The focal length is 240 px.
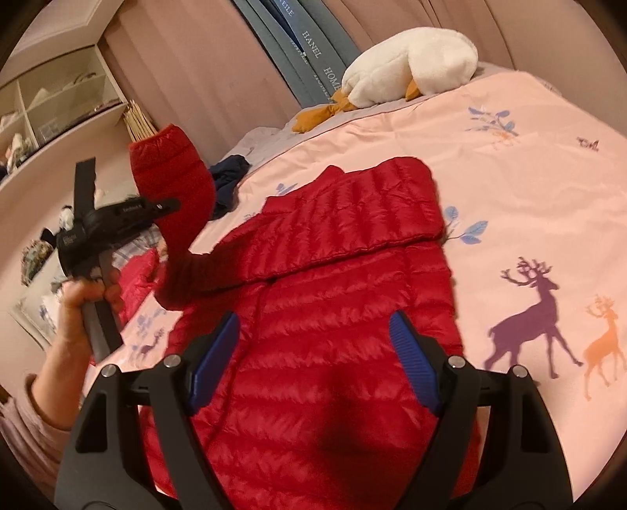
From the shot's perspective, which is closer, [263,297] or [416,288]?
[416,288]

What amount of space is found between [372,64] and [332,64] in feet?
2.037

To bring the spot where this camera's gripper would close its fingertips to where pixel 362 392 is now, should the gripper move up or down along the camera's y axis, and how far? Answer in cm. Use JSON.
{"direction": "down", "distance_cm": 6.4}

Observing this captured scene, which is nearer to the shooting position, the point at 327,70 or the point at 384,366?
the point at 384,366

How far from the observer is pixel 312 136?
0.634 metres

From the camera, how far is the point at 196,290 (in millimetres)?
377

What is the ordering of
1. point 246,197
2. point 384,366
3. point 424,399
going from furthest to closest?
point 246,197 → point 384,366 → point 424,399

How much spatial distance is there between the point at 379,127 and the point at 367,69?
0.252 metres

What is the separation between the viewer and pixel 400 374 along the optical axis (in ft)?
0.472

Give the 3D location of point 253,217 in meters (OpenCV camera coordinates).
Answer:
(-0.129, -0.068, 0.503)

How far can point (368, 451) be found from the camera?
10.9 cm

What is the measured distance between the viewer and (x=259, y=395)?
0.585 feet

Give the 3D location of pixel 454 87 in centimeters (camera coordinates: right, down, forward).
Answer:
(38.9, -44.9, 47.0)

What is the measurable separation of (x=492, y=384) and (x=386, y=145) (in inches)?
21.76

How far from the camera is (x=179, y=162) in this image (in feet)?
0.931

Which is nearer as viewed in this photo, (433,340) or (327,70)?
(433,340)

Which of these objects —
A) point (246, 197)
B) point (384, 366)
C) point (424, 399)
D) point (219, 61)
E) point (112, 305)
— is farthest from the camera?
point (219, 61)

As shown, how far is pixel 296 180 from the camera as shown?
0.649 metres

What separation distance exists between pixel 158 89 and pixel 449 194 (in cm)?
188.2

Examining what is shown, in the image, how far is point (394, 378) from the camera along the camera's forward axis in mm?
144

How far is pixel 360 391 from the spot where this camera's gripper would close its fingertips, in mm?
73

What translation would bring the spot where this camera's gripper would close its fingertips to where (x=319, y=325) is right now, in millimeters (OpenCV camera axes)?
(4, 32, 83)

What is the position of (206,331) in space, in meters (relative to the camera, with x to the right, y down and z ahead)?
(-0.146, 0.111, 0.292)

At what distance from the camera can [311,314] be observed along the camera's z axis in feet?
0.743

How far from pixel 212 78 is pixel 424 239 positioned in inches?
61.94

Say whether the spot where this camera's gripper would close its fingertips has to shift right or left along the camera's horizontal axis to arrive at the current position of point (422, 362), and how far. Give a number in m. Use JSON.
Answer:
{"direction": "right", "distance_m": 0.038}

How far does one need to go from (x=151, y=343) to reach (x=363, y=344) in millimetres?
464
